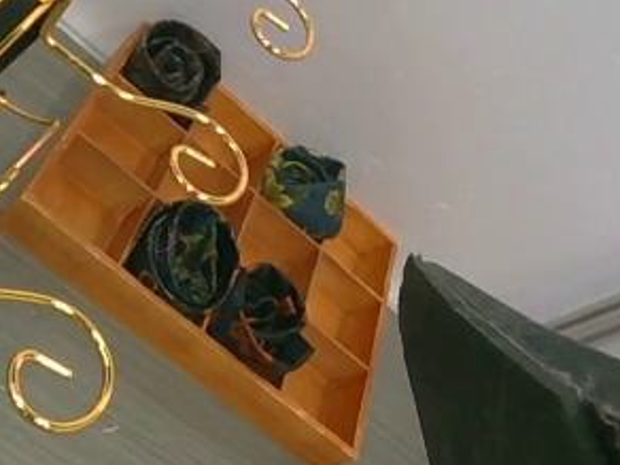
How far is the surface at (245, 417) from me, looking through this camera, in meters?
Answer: The depth is 0.694 m.
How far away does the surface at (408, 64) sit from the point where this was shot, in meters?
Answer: The camera is 0.741 m from the surface at (408, 64).
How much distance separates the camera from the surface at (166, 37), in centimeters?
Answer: 73.3 cm from the camera.
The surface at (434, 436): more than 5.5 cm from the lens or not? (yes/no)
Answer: yes
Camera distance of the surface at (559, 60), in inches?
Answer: The surface at (559, 60) sits about 28.0 in away.
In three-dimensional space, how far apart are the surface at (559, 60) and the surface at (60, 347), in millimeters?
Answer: About 461 mm apart.
